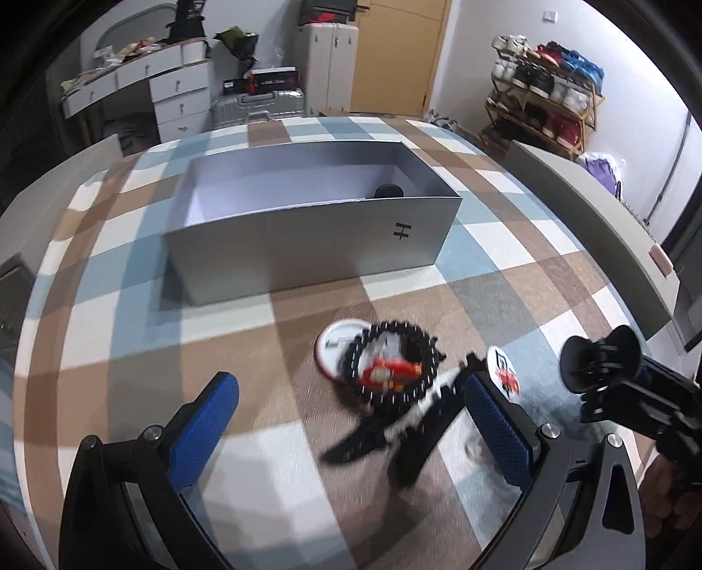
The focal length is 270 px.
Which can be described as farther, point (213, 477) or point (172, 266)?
point (172, 266)

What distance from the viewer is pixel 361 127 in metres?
0.40

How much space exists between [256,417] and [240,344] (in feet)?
0.15

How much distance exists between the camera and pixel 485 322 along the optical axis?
7.06 inches

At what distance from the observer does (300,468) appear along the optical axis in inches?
4.47

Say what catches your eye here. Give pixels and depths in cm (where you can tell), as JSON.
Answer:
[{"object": "black hair clip", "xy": [420, 441], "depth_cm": 12.0}, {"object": "shoe rack", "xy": [544, 97]}, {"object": "round white badge", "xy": [336, 347], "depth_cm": 15.3}, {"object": "open grey box", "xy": [307, 237], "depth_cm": 14.7}, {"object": "red charm", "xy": [391, 371], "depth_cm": 12.3}, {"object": "grey bench", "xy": [592, 211]}]

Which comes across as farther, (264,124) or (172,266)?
(264,124)

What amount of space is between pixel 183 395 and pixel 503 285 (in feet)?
0.82

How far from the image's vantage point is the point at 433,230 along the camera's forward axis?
0.17 metres

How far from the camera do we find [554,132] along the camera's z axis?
867 mm

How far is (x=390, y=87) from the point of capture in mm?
1707

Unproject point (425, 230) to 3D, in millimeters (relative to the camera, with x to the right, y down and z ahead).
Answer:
(49, -46, 171)

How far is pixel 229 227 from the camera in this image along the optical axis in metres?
0.12

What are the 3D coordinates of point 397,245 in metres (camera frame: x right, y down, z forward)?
(0.031, -0.036, 0.175)

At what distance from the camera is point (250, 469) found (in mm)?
109

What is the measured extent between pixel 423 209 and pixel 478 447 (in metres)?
0.15

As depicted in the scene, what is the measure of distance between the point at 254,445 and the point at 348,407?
5.4 cm
